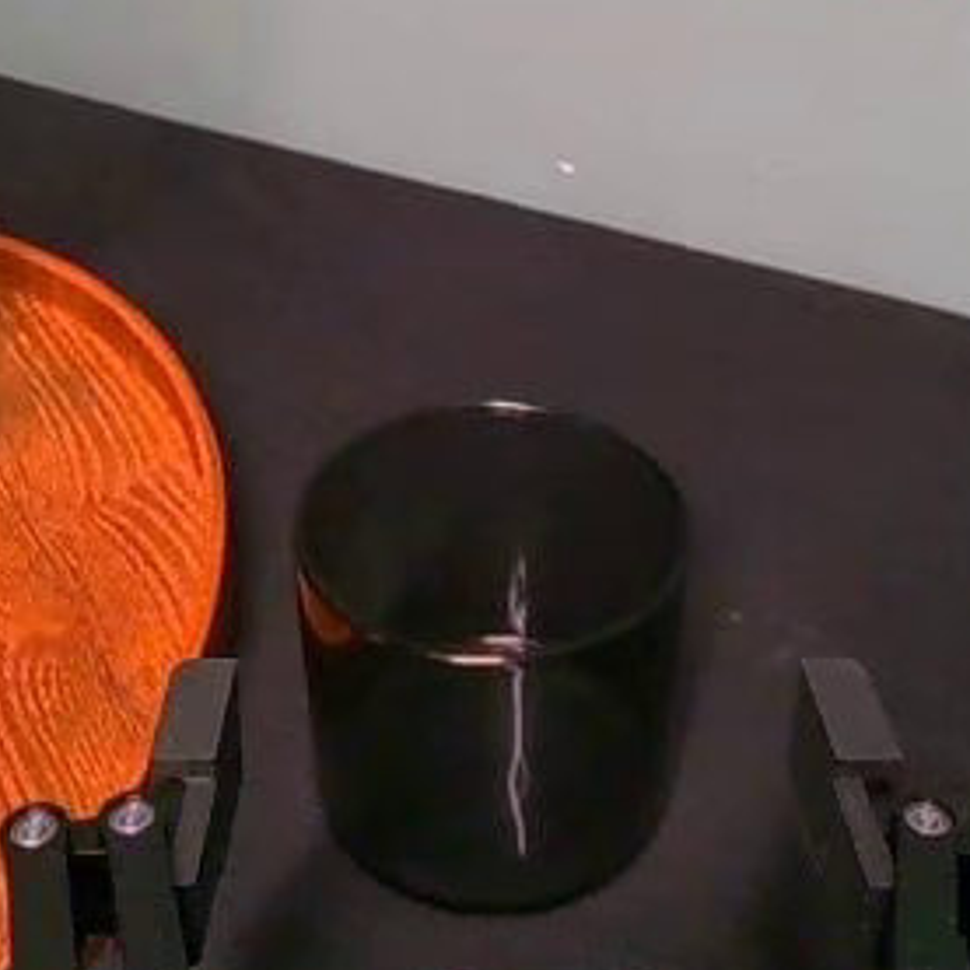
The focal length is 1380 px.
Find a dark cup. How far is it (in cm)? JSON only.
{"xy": [488, 548], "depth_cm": 25.5}
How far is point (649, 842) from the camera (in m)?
0.235
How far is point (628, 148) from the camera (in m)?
0.424
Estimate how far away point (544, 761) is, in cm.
20.4
